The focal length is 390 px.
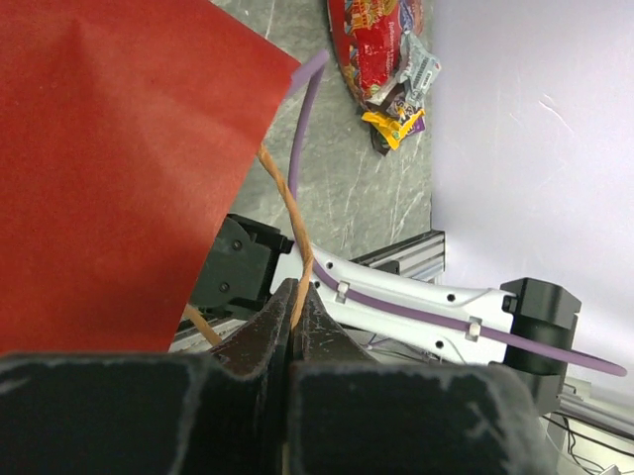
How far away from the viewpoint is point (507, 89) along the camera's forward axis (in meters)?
0.710

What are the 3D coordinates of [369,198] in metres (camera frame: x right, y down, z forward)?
(0.091, -0.071, 0.664)

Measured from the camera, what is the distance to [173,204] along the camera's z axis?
0.154 metres

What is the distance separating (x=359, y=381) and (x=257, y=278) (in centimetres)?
22.1

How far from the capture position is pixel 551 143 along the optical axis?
680 millimetres

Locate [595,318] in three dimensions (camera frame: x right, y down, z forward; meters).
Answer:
(0.509, 0.142, 0.697)

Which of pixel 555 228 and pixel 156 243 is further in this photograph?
pixel 555 228

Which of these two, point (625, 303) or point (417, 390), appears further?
point (625, 303)

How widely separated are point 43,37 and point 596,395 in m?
0.944

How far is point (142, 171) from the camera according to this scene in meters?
0.146

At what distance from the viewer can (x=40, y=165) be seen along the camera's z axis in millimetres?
130

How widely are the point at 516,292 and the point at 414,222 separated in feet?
1.683

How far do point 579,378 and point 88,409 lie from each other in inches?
36.74

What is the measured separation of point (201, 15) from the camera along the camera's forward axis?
0.491 ft

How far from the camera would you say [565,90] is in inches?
25.50

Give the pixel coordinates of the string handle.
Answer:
(293,212)

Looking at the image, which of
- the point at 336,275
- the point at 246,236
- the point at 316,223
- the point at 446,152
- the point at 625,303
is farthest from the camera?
the point at 446,152

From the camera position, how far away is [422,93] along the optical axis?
1.884 feet
